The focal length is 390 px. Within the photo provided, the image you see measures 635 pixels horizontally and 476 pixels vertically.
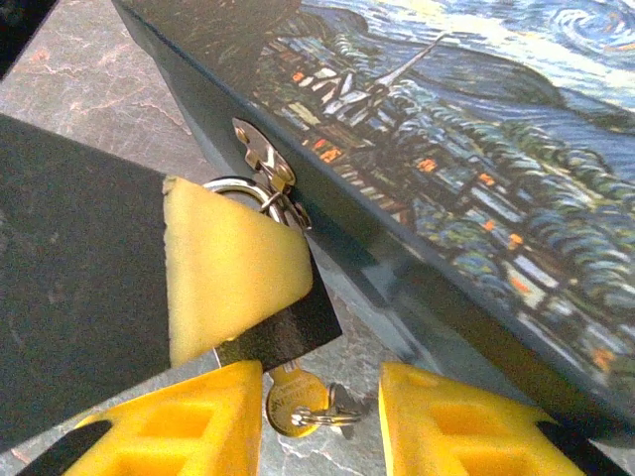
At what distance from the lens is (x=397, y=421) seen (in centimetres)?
7.4

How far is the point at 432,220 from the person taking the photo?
0.211 feet

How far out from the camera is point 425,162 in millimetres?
69

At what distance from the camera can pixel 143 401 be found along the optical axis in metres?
0.07

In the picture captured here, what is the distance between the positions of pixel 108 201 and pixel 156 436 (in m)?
0.04

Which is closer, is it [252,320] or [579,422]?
[579,422]

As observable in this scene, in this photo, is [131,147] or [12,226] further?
[131,147]

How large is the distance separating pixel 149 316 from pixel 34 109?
295mm

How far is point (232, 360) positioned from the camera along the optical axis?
0.301 feet

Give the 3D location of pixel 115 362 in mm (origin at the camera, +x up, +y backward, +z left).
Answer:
(-22, -65, 35)

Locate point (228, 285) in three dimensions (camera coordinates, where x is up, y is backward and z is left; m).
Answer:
(-0.010, -0.076, 0.018)

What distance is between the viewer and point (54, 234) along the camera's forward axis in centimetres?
6.5

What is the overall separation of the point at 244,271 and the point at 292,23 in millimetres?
61

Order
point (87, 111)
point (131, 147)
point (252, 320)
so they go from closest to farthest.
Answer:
point (252, 320) < point (131, 147) < point (87, 111)

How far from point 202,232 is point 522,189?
5.7cm

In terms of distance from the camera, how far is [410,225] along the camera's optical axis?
65mm

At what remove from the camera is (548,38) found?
0.253ft
